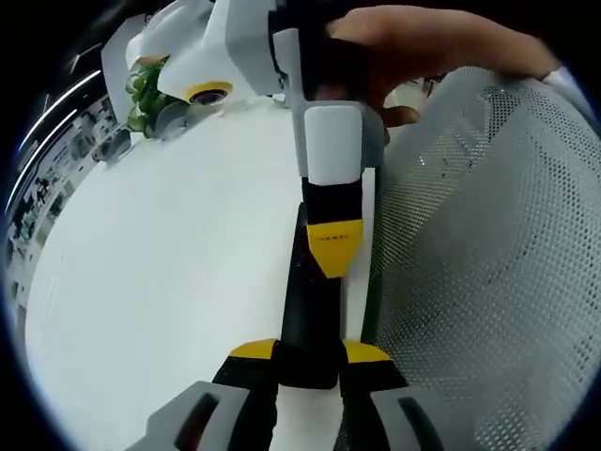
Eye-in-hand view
camera range to the spot at x=277, y=345 (meters): 0.11
sensor-to-spot at x=176, y=279 distance (meters): 0.15
the spot at x=248, y=159 ↔ the spot at x=243, y=122 distance (meters): 0.17
